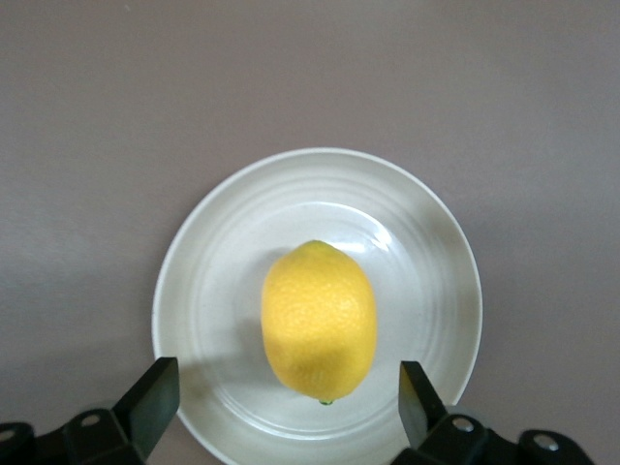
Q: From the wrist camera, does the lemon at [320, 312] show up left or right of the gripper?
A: Easy: right.
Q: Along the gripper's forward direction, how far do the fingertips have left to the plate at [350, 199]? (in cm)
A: Around 8.2 cm forward.
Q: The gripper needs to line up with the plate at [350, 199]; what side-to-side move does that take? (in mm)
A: Looks like 34 mm right.
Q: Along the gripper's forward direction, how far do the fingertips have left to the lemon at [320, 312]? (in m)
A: Still 0.016 m.
